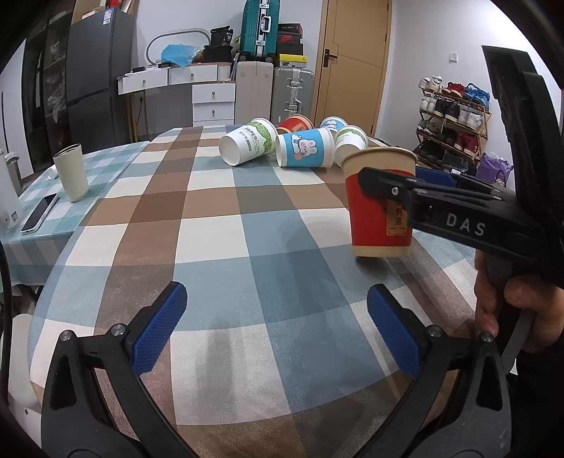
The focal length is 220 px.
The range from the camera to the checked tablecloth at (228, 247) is 19.3 cm.
